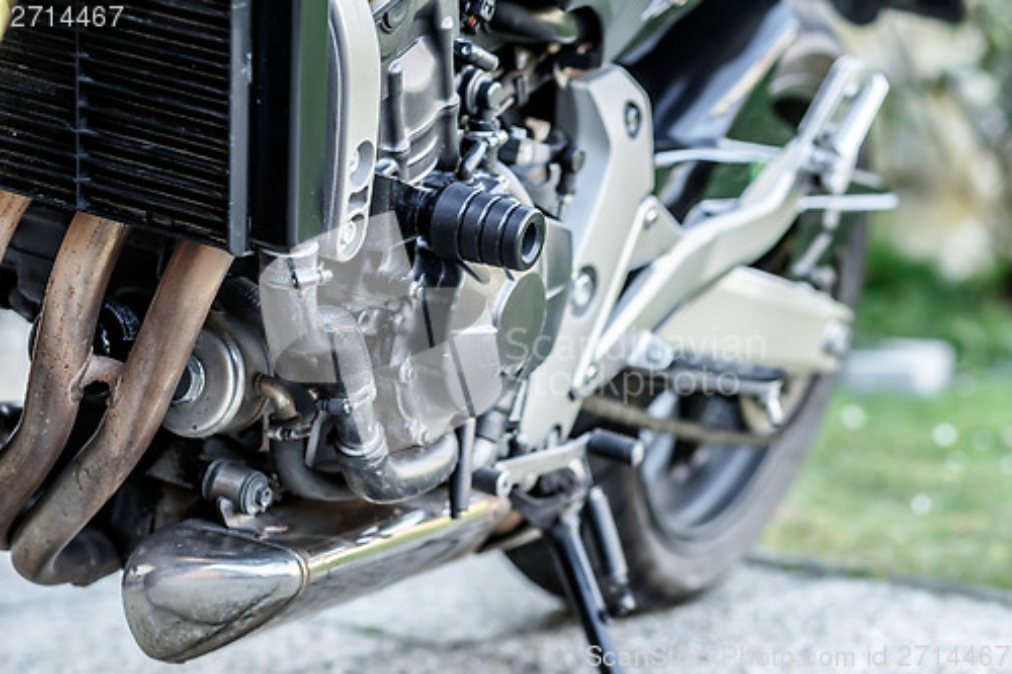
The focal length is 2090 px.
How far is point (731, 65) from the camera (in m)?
2.029
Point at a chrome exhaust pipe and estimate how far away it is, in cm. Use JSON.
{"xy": [286, 567], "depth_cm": 160.1}
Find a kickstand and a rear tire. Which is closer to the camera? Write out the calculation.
Kickstand: at (567, 521), depth: about 193.0 cm
Rear tire: at (727, 476), depth: about 241.5 cm
Compare the depths: 193.0 < 241.5
Answer: kickstand
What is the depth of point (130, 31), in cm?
143.1
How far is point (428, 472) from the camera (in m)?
1.649
